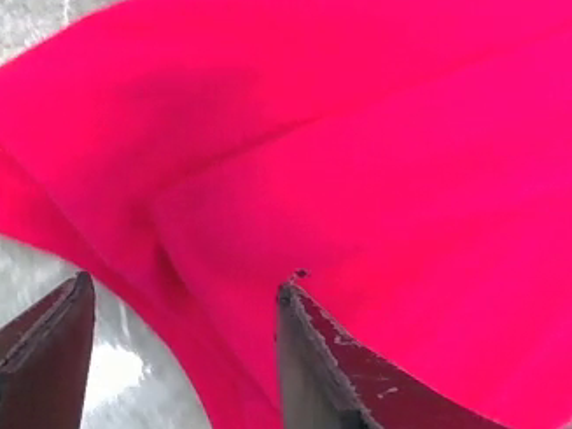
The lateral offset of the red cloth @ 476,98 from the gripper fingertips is 9.5cm right.
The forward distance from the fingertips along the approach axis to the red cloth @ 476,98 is 9.9cm.
